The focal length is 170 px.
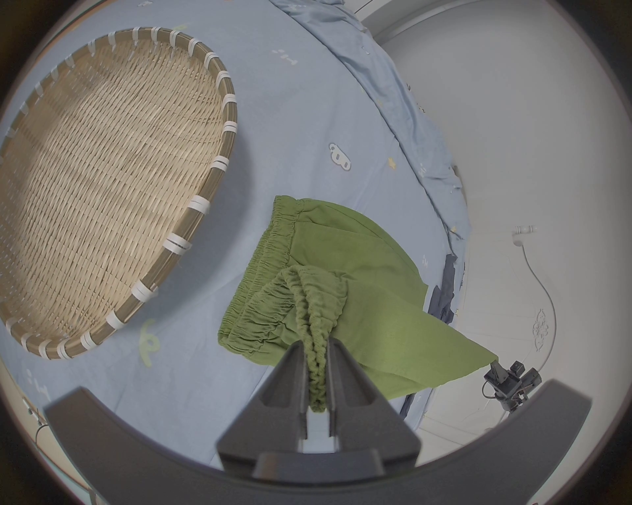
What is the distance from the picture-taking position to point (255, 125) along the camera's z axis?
176 millimetres

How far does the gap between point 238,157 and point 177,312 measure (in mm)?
175

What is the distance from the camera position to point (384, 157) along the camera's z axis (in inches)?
13.64

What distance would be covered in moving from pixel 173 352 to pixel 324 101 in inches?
16.62

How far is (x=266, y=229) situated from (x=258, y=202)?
0.110ft

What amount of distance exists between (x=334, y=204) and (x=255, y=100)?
0.181 metres

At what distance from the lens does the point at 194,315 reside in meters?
0.140

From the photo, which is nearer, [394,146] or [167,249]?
[167,249]

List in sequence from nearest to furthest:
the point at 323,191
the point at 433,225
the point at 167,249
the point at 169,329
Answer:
1. the point at 167,249
2. the point at 169,329
3. the point at 323,191
4. the point at 433,225

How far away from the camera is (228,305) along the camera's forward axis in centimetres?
16.1

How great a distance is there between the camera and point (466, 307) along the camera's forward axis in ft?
2.678

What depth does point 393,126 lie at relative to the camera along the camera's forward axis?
0.382 meters

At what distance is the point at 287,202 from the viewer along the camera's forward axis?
0.180 metres

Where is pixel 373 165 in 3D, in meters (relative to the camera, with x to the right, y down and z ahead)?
(0.118, -0.179, 0.316)

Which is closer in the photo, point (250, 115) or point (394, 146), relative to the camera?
point (250, 115)

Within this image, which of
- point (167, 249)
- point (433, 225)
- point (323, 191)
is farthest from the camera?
point (433, 225)

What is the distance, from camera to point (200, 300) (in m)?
0.145

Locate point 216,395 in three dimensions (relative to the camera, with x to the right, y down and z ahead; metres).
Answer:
(-0.115, 0.165, 0.141)

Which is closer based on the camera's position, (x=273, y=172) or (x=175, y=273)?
(x=175, y=273)

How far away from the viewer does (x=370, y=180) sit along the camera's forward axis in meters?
0.308

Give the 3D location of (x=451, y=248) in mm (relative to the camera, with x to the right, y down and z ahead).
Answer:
(659, -19, 695)

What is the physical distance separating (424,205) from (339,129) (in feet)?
1.274

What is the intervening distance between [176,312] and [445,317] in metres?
0.944
